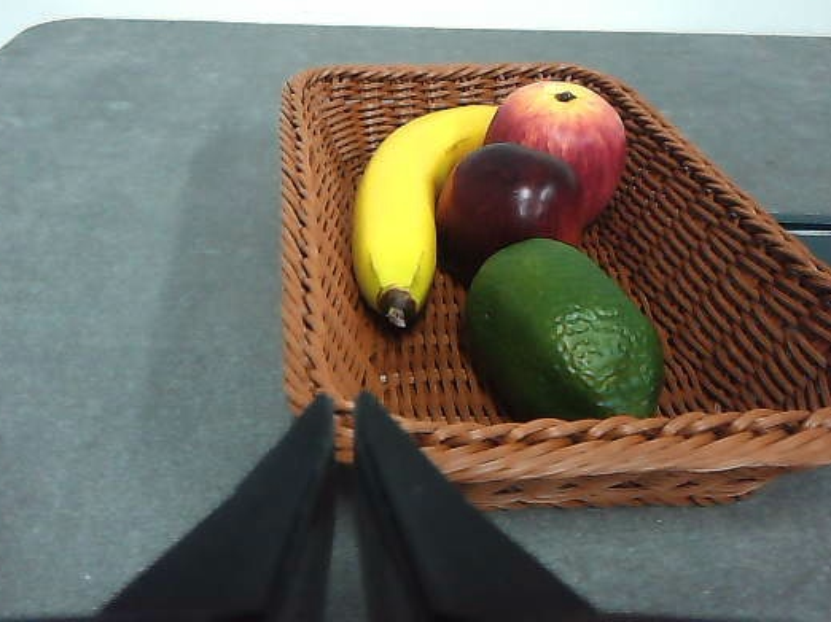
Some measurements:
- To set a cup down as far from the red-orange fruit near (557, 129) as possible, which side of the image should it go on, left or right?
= left
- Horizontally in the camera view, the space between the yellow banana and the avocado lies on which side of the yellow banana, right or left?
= right
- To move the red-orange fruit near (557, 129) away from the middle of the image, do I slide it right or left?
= right
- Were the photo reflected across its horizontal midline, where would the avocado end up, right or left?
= right
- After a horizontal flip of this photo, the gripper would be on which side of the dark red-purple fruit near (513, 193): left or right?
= right
